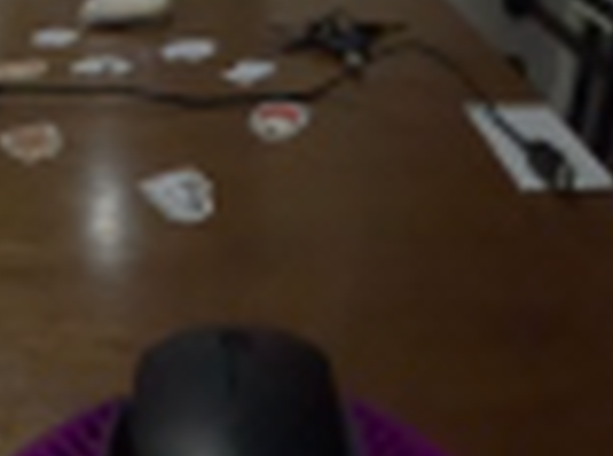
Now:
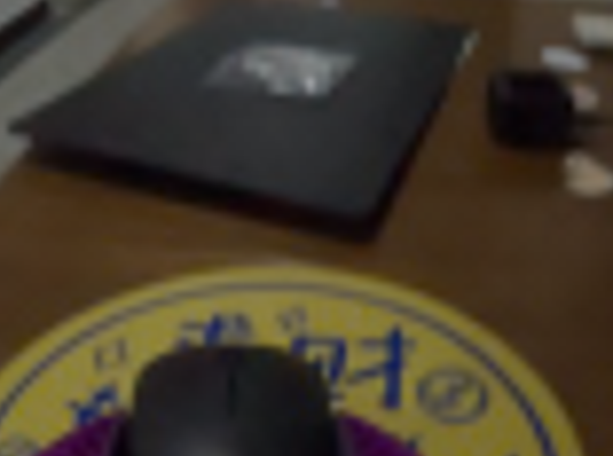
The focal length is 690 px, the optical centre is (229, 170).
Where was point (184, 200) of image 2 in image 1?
out of view
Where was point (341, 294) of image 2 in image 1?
out of view
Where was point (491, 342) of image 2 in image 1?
out of view
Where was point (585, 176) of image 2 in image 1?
out of view
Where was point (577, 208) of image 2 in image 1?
out of view
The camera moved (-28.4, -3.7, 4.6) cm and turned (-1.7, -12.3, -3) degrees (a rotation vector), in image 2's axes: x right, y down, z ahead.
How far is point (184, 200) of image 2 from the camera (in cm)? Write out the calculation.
In image 1: out of view, so can't triangulate
Depth ≈ 36.3 cm
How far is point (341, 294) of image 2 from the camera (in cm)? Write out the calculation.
In image 1: out of view, so can't triangulate
Depth ≈ 28.8 cm
